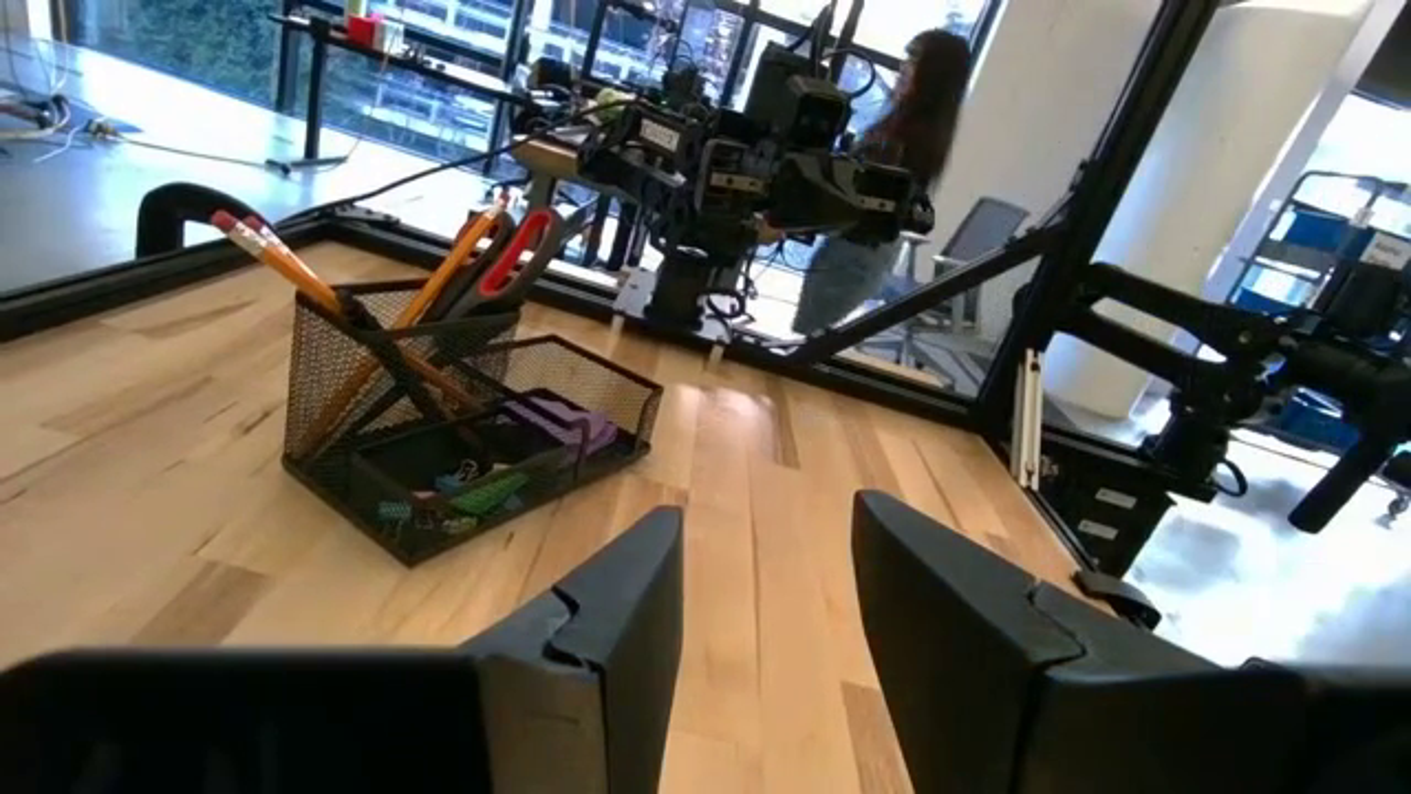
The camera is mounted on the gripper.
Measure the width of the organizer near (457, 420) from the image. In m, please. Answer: 0.172 metres
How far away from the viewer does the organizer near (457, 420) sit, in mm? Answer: 405 millimetres
